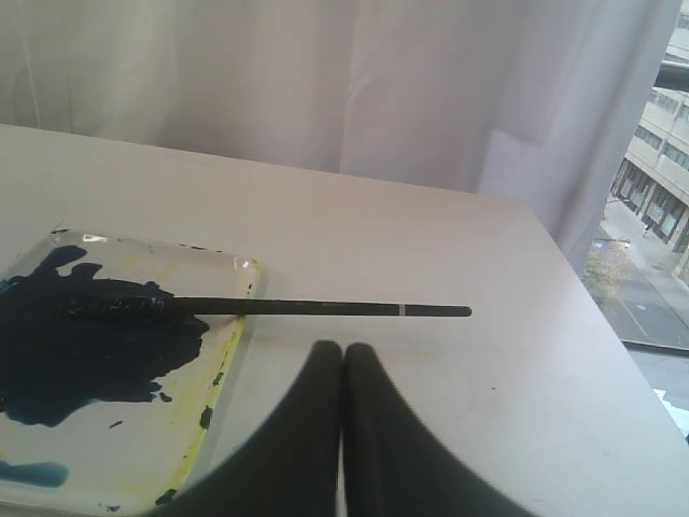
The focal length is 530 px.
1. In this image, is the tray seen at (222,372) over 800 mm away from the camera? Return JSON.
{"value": false}
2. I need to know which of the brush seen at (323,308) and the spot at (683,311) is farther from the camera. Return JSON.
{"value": "spot at (683,311)"}
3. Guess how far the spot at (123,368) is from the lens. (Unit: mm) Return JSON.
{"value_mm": 380}
